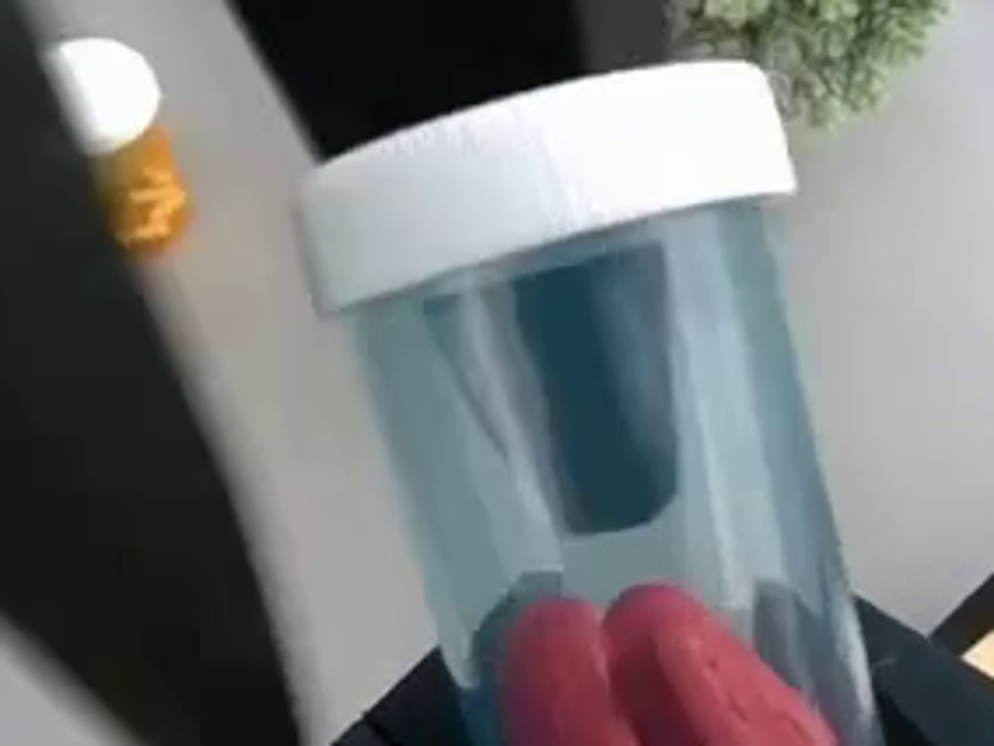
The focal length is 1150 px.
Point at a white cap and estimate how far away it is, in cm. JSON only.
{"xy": [596, 152], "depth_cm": 6.1}
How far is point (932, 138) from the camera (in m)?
0.463
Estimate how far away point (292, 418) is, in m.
0.391
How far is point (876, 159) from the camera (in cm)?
45.7
